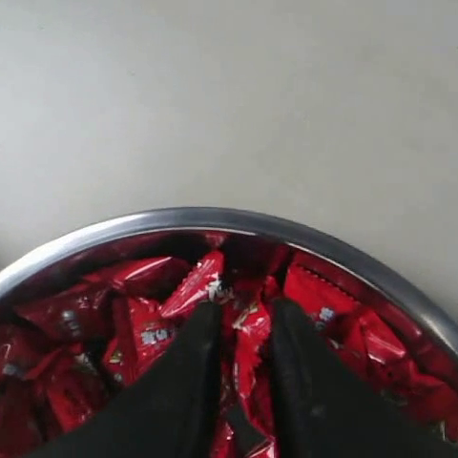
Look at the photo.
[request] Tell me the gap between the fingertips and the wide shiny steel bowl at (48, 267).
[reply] Approximately 8.9 centimetres.
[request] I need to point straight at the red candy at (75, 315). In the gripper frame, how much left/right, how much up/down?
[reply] Left: 6.3 centimetres; down: 2.6 centimetres.
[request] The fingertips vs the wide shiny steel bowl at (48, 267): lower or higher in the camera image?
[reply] Lower.
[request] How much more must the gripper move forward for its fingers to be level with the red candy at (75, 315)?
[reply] Approximately 5.0 centimetres.
